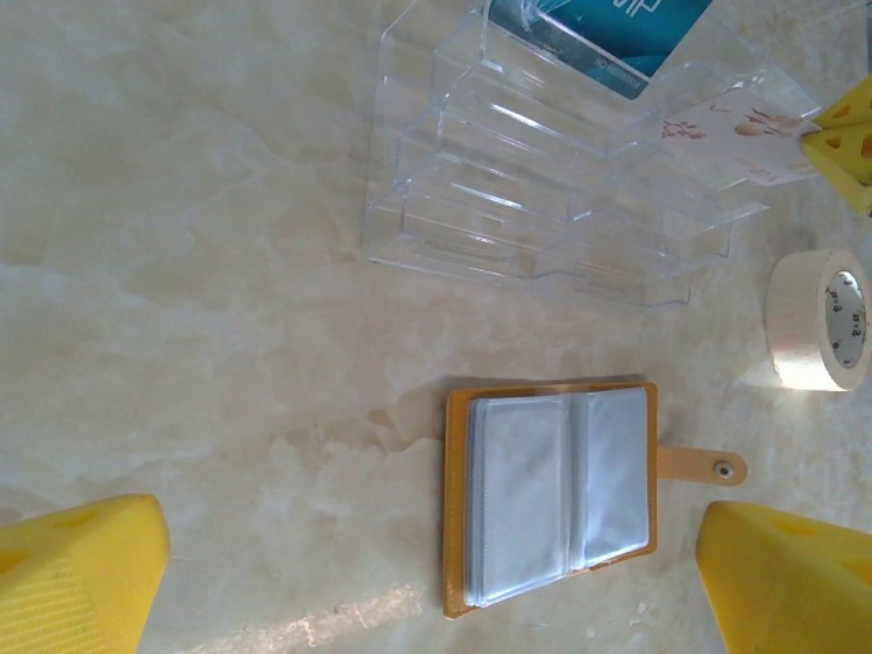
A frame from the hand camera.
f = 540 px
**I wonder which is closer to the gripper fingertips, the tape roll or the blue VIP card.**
The blue VIP card.

